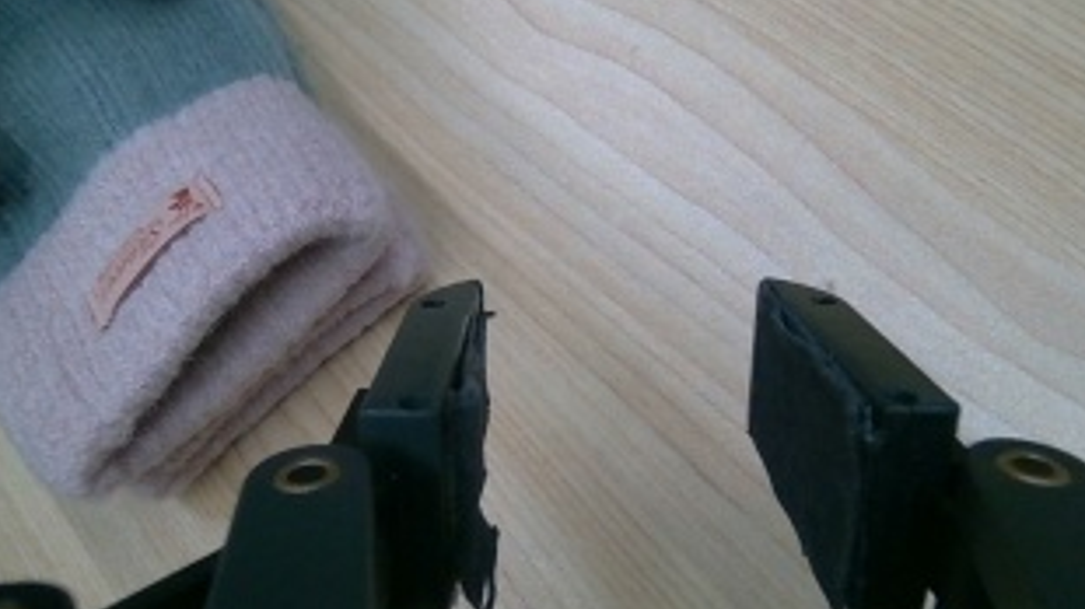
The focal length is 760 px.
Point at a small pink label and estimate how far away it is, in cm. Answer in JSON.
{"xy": [194, 201], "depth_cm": 14.2}
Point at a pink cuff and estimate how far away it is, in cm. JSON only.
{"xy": [127, 400], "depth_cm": 13.1}
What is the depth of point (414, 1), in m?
0.202
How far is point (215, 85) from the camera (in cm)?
18.0
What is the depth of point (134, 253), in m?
0.140
